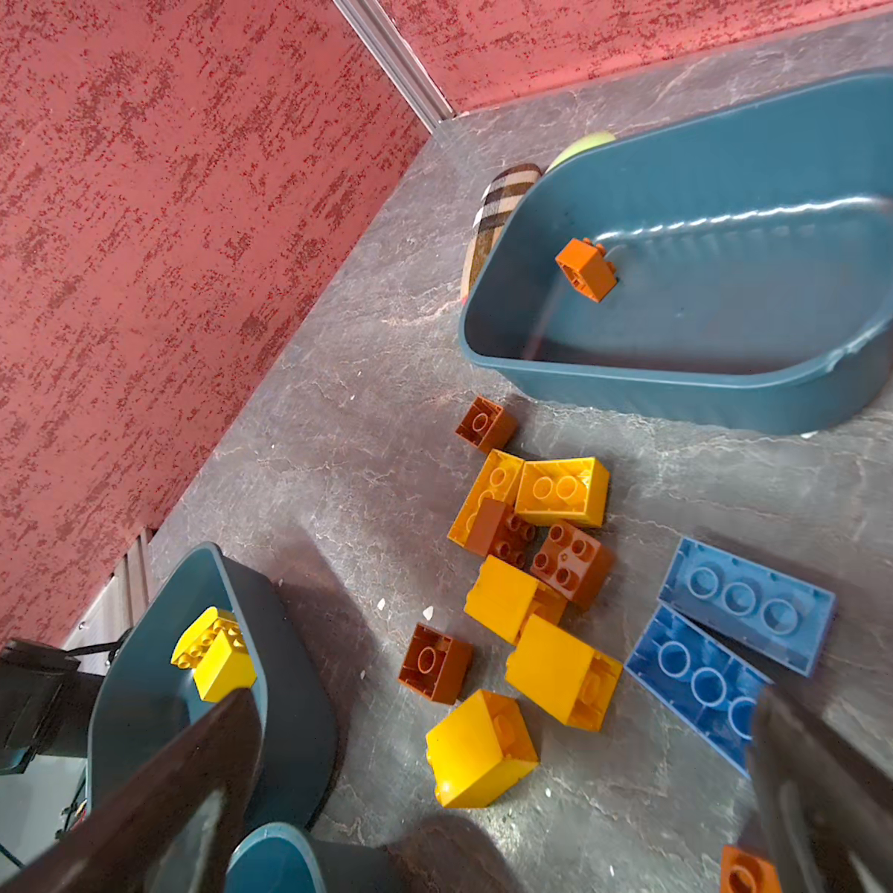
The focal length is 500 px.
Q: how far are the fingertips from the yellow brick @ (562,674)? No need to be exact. Around 14 cm
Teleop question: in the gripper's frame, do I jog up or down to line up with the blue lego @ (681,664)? Down
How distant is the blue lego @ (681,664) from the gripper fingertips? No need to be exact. Around 15 cm
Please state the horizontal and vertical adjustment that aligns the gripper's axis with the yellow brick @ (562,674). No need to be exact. Right by 3 cm, then down by 10 cm
